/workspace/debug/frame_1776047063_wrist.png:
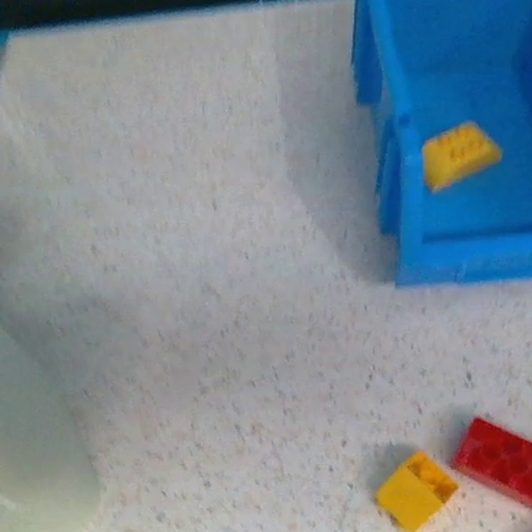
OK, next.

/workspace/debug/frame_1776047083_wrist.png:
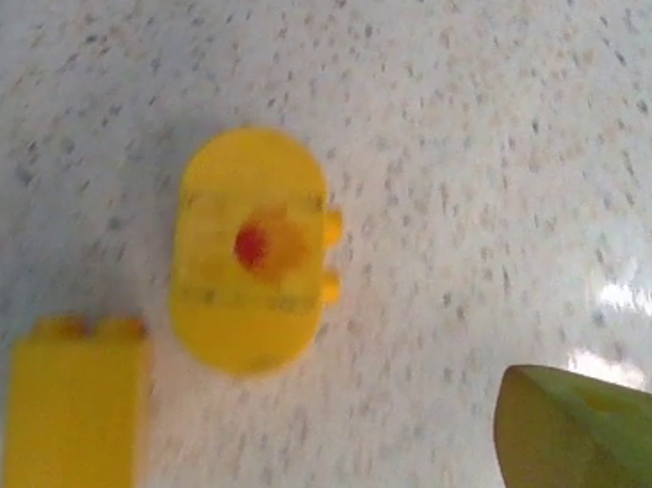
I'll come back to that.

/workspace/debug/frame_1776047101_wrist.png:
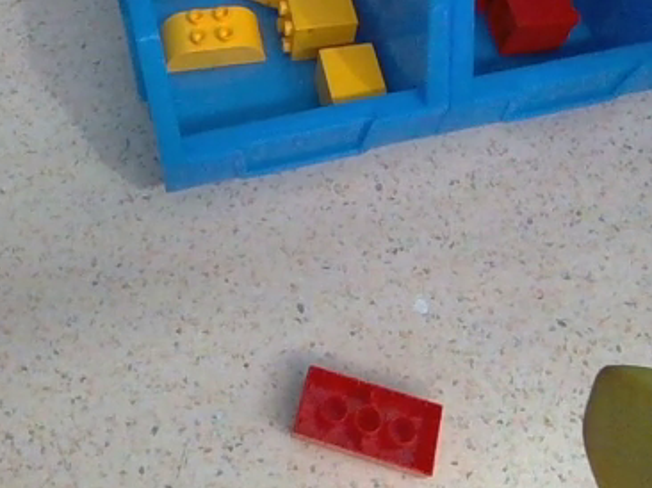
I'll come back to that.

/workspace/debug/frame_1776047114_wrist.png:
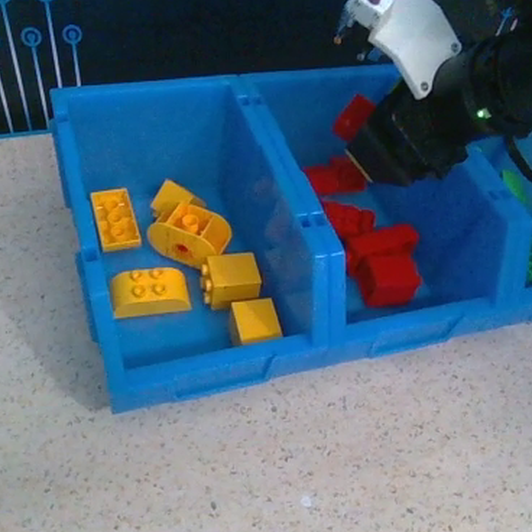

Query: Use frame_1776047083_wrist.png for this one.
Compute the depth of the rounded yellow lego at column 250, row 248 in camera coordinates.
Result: 17.4 cm
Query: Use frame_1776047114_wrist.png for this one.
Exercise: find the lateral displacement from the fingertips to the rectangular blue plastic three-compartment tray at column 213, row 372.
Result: 2.6 cm to the left
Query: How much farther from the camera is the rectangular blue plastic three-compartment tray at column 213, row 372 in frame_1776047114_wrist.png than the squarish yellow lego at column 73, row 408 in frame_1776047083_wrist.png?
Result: 20.7 cm
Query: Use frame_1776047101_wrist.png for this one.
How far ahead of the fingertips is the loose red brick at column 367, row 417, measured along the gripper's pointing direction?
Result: 16.2 cm
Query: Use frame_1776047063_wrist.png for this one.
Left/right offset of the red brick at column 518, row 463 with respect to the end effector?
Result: 15.6 cm to the right
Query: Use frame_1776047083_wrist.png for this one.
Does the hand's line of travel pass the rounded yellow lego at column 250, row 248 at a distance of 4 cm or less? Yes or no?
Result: yes
